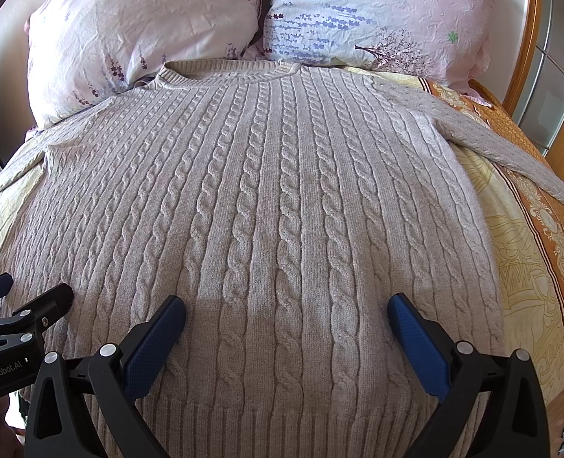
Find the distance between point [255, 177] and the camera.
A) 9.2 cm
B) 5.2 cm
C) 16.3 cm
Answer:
C
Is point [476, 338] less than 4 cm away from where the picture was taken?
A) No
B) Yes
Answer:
A
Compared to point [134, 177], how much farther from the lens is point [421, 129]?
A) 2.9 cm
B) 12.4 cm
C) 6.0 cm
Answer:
A
